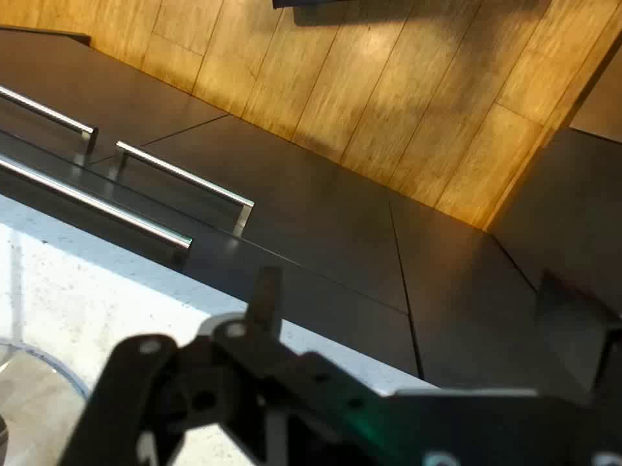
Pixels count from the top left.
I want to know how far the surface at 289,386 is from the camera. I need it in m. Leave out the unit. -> 0.088
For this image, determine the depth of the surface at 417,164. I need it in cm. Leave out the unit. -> 129.2
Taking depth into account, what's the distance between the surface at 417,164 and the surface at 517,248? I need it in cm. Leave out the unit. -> 35.8
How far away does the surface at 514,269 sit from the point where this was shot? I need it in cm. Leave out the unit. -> 101.9
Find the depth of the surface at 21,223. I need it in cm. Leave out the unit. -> 34.5
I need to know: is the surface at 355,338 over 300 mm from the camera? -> Yes.
